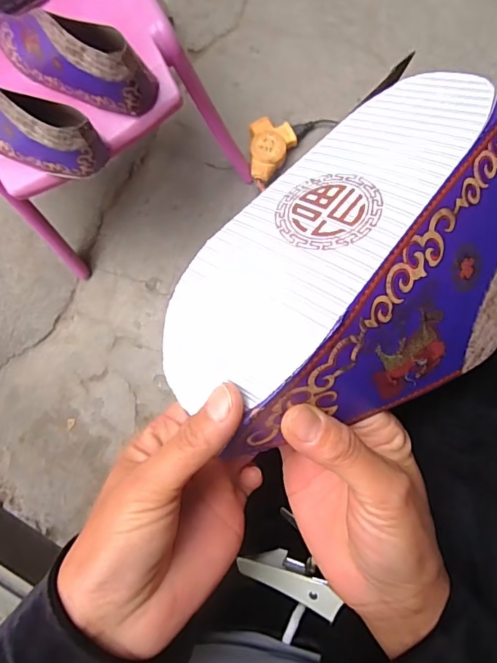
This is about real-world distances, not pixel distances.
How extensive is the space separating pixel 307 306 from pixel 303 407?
4.6 centimetres

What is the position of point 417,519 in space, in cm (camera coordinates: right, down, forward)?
(7.8, 8.7, 22.0)

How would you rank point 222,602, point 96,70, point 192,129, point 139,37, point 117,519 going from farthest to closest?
point 192,129
point 139,37
point 96,70
point 222,602
point 117,519

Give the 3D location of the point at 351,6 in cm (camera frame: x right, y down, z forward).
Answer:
(16.6, -51.6, 78.6)

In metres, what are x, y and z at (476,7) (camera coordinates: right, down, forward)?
(0.351, -0.498, 0.751)

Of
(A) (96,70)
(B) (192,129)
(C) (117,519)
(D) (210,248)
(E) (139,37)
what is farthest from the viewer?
(B) (192,129)

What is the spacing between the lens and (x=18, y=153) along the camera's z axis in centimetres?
58.6

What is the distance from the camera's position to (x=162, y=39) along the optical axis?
1.949ft

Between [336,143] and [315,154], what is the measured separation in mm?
13

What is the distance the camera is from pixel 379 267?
207 mm

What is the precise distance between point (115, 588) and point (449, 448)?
205mm

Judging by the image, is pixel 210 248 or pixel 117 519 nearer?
pixel 117 519

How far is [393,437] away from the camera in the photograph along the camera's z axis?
0.242 metres

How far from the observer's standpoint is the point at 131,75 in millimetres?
530

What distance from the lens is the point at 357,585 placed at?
0.786 ft

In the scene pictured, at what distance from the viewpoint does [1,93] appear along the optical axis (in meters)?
0.525

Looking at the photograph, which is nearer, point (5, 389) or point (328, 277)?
point (328, 277)

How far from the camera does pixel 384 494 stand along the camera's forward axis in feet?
0.703

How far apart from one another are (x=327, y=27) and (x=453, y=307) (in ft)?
2.429

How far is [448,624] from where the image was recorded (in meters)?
0.231

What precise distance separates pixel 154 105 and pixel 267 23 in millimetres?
349

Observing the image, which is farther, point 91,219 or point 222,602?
point 91,219

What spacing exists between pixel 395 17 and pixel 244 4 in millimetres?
244
